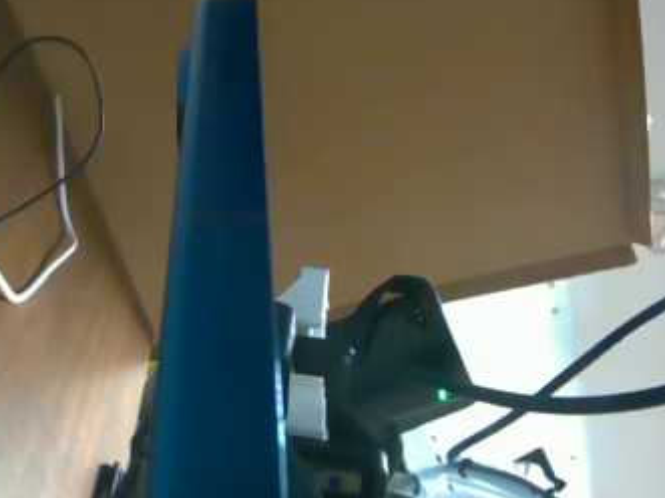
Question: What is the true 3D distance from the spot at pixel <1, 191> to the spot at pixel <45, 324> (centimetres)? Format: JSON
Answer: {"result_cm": 16}

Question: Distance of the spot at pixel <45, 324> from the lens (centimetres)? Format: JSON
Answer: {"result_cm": 70}

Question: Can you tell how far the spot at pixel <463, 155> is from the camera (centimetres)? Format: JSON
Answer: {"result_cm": 96}

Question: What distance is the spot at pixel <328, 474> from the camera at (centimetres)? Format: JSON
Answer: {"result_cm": 25}

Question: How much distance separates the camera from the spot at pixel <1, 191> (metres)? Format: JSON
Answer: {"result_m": 0.67}

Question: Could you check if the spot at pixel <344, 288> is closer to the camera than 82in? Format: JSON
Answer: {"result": true}

